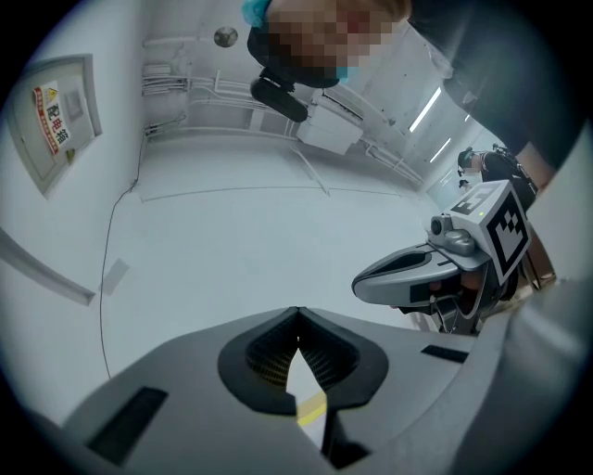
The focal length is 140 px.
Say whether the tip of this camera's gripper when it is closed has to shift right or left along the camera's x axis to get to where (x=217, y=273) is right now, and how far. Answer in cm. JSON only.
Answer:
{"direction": "left", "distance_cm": 43.0}

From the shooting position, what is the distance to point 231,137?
1406 millimetres

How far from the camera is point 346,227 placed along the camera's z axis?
49.71 inches

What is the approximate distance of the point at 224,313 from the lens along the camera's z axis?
1.884 ft

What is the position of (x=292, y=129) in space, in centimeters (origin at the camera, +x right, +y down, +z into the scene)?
(-7.4, -155.9, 171.0)

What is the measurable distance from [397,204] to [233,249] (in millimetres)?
2885

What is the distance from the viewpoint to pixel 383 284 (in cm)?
11.5

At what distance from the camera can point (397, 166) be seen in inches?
110.96

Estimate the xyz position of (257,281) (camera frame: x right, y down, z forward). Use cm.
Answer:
(-21.7, 23.6, 71.8)

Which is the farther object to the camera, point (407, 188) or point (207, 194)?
point (407, 188)

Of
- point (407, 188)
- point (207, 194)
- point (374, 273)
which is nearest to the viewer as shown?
point (374, 273)

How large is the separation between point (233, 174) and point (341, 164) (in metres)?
1.964

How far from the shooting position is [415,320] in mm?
931

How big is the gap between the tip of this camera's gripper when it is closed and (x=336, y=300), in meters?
0.819

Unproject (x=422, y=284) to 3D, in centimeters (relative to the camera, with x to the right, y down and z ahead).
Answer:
(10.8, 4.0, 9.3)

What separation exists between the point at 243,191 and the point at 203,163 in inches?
21.86

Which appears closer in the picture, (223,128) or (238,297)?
(238,297)

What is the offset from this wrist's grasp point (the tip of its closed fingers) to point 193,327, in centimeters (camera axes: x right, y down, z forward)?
(-48.0, 35.1, 37.1)

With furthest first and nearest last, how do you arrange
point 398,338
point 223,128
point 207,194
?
point 223,128 > point 207,194 > point 398,338

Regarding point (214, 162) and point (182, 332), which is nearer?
point (182, 332)

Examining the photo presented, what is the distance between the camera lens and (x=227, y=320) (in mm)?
560

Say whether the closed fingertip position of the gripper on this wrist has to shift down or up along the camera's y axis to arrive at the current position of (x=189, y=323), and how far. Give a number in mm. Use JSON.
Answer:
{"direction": "down", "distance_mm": 336}

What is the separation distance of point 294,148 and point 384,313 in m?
2.136

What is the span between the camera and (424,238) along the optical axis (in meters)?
2.010

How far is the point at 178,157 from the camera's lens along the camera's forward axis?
1.015m

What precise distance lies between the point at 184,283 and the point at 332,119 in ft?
7.541

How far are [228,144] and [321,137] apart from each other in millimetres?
1237
